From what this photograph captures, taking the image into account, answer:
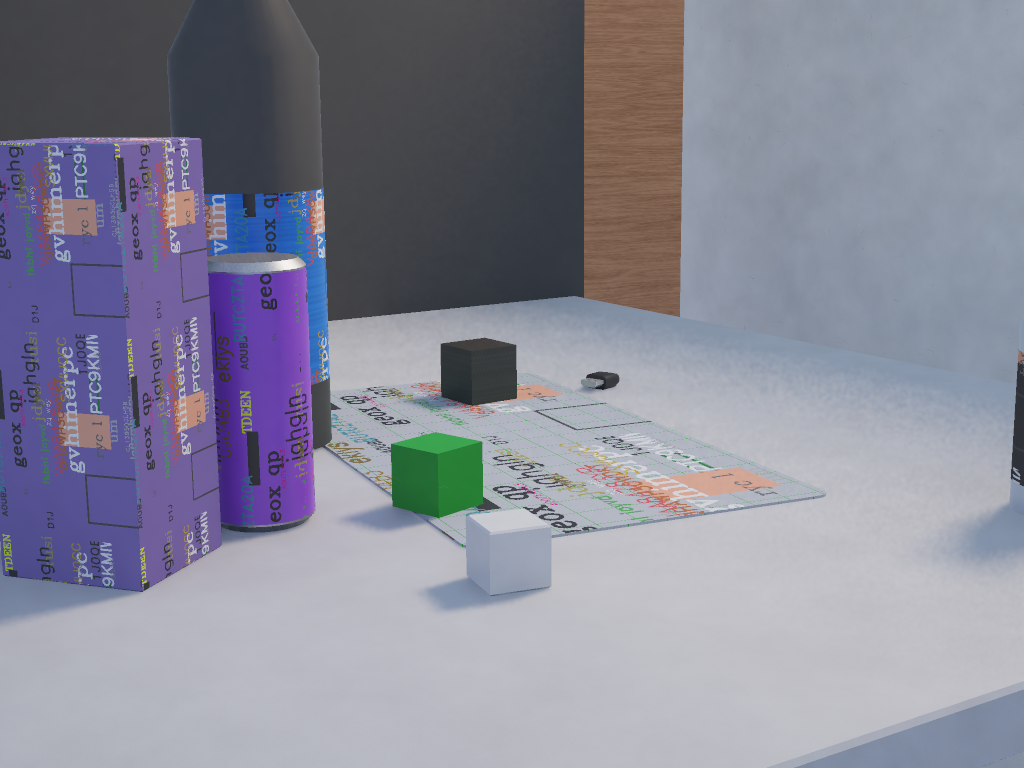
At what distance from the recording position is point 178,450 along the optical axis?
0.662 m

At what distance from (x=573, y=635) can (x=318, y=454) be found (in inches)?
12.96

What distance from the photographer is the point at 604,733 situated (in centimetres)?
49.8

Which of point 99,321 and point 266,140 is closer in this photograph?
point 99,321

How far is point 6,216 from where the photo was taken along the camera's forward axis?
2.054 ft

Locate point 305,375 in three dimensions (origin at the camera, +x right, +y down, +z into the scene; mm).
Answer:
(-102, -4, 725)

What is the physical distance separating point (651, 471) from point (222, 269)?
273 mm

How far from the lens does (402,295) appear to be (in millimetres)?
1415

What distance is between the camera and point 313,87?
85.4 cm

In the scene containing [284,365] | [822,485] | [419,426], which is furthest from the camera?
[419,426]

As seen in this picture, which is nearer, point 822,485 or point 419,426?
point 822,485

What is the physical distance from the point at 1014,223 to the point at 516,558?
0.768 m

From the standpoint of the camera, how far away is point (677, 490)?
78.9 cm

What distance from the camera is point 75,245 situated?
24.32 inches

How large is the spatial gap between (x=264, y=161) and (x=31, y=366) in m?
0.240

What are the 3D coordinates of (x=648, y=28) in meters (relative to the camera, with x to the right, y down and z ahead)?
(0.302, -0.788, 3.249)

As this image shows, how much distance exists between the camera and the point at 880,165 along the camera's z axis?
4.452 feet

